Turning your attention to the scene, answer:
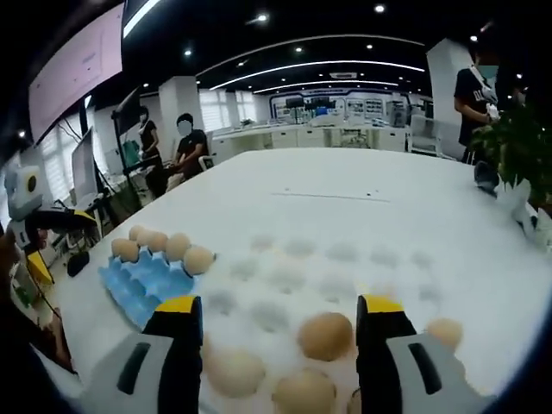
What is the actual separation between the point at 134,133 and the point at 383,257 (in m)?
4.82

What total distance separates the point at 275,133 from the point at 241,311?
2744 mm

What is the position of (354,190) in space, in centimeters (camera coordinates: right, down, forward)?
(18.3, -5.7, 41.1)

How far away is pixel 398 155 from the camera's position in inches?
26.82

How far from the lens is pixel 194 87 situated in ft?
10.98

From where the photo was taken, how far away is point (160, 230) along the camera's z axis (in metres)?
0.36

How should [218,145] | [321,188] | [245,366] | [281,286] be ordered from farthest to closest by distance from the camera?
1. [218,145]
2. [321,188]
3. [281,286]
4. [245,366]

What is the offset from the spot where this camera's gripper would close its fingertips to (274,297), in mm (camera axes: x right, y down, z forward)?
(-16, 26, 36)

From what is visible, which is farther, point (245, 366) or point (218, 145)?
point (218, 145)

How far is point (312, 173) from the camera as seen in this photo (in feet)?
1.81

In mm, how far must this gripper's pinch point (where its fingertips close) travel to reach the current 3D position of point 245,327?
61

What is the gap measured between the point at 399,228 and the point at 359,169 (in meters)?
0.33

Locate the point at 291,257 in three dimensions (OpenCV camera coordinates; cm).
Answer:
(1.4, 5.2, 21.3)

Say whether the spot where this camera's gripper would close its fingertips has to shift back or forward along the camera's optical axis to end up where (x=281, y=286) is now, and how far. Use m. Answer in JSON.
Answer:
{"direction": "forward", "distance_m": 0.048}

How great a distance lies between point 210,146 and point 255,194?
6.244 feet

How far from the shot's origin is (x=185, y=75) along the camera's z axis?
300.6cm

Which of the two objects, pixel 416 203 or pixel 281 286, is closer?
pixel 281 286

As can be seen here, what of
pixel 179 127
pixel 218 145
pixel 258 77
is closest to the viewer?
pixel 179 127

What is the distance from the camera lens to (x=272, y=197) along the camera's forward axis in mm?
435

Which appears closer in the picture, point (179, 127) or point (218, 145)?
point (179, 127)

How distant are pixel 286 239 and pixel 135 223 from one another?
47.6 cm

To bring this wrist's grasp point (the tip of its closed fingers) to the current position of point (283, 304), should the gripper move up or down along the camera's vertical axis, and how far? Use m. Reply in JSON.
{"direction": "down", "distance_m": 0.029}

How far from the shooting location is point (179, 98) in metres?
3.07

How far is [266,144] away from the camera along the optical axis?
391.6cm

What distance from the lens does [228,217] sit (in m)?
0.37

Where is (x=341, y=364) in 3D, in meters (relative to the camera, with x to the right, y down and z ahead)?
(0.046, 0.111, 0.093)

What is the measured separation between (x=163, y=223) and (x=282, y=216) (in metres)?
0.30
